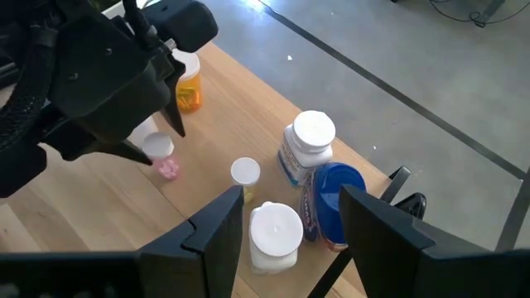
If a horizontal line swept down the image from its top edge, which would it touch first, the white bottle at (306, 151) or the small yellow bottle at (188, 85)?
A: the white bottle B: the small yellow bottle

B

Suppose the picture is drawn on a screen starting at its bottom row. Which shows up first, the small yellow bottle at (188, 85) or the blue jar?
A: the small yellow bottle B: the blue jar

B

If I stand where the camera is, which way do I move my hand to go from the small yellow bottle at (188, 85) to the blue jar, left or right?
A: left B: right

B

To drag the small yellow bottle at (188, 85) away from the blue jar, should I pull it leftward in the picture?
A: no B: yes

B

